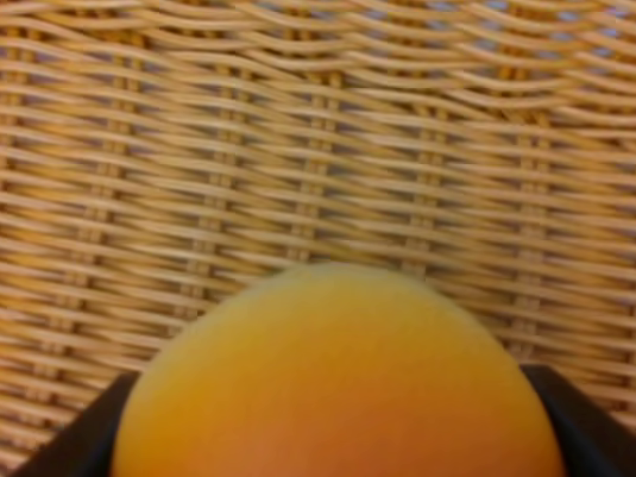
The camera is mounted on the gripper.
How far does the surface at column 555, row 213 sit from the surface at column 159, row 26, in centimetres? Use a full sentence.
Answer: The vector from the surface at column 159, row 26 to the surface at column 555, row 213 has a length of 10.0 cm.
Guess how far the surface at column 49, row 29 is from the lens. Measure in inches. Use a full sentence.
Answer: Seen from the camera, the surface at column 49, row 29 lies at a depth of 6.5 in.
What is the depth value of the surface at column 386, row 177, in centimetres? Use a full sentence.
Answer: The distance between the lens and the surface at column 386, row 177 is 16.3 cm.
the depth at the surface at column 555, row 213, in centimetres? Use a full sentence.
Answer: Seen from the camera, the surface at column 555, row 213 lies at a depth of 16.2 cm.
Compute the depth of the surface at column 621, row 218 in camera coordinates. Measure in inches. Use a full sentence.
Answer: The range from the camera to the surface at column 621, row 218 is 6.4 in.
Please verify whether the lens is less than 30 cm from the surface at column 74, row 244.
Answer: Yes.
